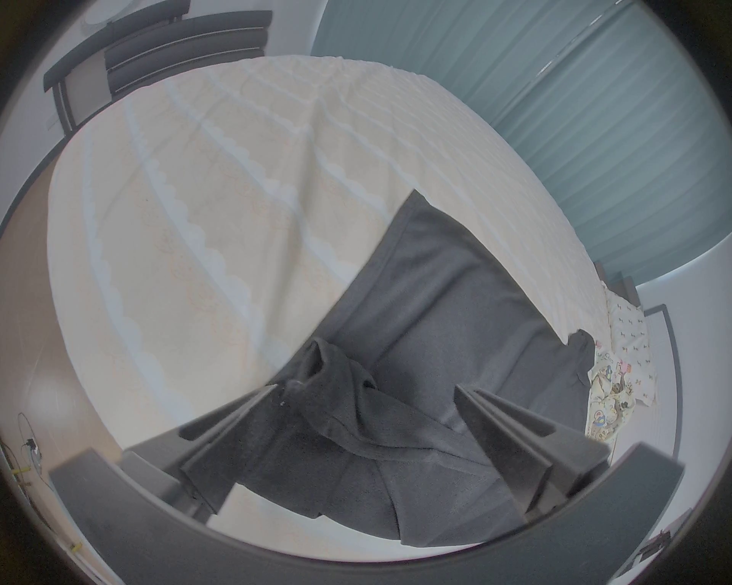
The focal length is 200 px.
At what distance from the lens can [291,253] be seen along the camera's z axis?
13.7 cm

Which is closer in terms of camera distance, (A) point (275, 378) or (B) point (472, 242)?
(A) point (275, 378)

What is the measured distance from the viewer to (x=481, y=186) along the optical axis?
1.007 feet

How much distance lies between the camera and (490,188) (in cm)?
32.7

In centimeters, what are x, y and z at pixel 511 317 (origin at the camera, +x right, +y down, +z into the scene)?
(17.9, 3.0, 20.7)

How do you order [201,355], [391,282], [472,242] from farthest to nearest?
[472,242], [391,282], [201,355]

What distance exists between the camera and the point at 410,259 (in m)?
0.173

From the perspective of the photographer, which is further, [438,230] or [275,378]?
[438,230]

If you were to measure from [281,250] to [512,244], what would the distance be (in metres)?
0.345

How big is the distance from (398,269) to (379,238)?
3.4 cm

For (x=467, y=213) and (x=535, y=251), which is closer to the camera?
(x=467, y=213)

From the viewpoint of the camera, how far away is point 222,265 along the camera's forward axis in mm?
119

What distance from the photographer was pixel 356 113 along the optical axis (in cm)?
24.5

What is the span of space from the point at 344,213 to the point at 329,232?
0.026 m

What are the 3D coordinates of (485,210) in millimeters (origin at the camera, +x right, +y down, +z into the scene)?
(197, -134, 277)

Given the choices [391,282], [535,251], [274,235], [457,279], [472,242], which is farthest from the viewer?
[535,251]

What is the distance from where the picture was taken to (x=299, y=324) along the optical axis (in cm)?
12.7

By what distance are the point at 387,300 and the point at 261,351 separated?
0.095 m

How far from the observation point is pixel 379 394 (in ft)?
0.386

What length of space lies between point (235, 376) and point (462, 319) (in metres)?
0.188

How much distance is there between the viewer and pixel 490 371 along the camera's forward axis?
0.551 ft

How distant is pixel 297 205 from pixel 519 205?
1.633 feet

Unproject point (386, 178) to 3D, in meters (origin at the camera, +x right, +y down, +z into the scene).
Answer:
(0.025, -0.132, 0.207)
